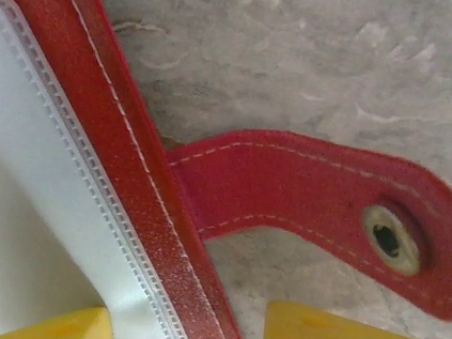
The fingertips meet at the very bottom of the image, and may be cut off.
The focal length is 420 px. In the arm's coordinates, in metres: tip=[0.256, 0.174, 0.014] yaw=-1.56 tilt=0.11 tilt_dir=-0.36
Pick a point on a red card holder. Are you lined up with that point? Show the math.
Red card holder: pixel (243, 180)
Where the gripper would land: (186, 320)
Gap right in the picture ≈ 0.011 m
Gap up in the picture ≈ 0.034 m
Picture right, in the arm's axes = (cos(yaw), sin(yaw)) = (cos(-1.56), sin(-1.56)) = (0.011, -1.000)
Picture up, in the arm's axes = (-sin(yaw), cos(yaw)) = (1.000, 0.011)
Move = gap right * picture right + gap up * picture up = 0.011 * (0.011, -1.000) + 0.034 * (1.000, 0.011) = (0.034, -0.011) m
New position = tip + move = (0.256, 0.174) + (0.034, -0.011) = (0.290, 0.163) m
Distance to move = sqrt(0.034^2 + (-0.011)^2) = 0.036 m
Lined up (within 0.02 m)? 0.036 >= 0.02, so no
